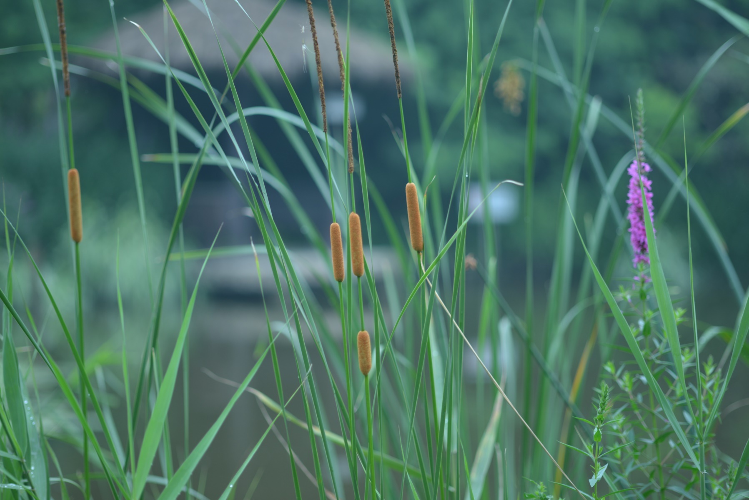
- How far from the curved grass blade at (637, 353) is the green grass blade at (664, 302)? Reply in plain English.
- Just about 3.2 inches.
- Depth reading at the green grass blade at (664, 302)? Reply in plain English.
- Its depth is about 41.2 inches.
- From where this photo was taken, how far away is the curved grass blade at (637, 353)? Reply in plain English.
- 40.3 inches or so.
